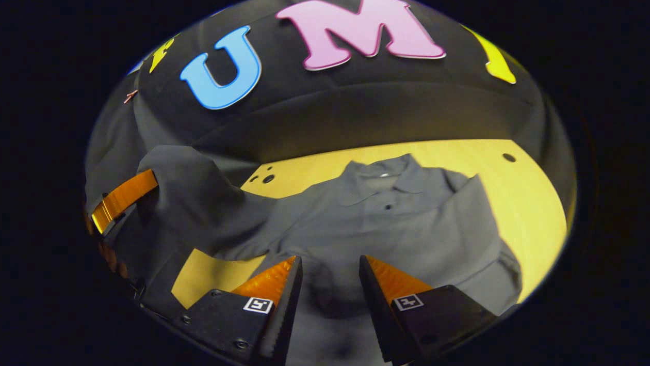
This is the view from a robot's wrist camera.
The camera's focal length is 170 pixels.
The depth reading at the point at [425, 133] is 0.441 metres.
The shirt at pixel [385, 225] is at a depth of 0.277 metres.
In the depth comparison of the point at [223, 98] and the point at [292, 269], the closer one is the point at [292, 269].
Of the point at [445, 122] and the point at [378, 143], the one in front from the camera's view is the point at [445, 122].
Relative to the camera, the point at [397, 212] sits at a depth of 0.292 metres.
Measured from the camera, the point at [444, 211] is 0.246 metres away.
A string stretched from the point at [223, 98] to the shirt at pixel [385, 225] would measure 0.598 metres.
